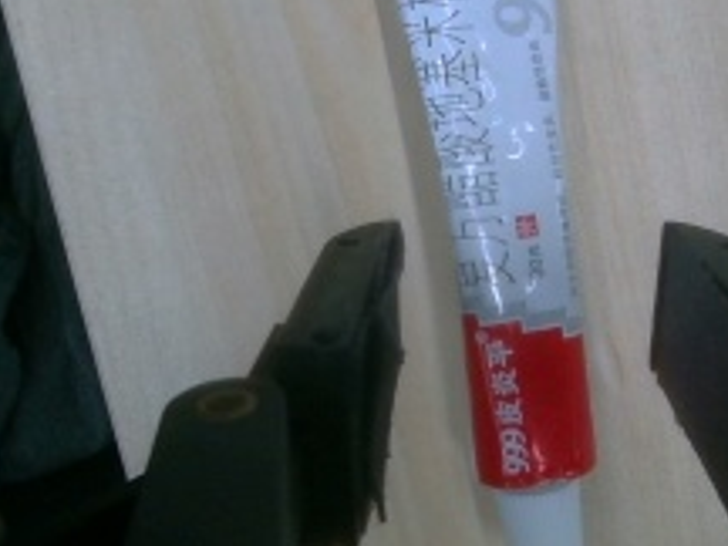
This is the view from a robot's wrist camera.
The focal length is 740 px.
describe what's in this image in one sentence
A white and red squeeze tube with Chinese text and a white cap lies on a light wood-grain surface between two black gripper fingers, with dark fabric at the left edge.

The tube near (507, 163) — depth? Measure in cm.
11 centimeters.

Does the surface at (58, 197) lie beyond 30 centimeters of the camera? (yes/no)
No.

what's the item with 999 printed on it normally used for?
It holds a cream or ointment that you squeeze out and apply to the skin.

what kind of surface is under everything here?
A pale wood-grain surface, likely a tabletop.

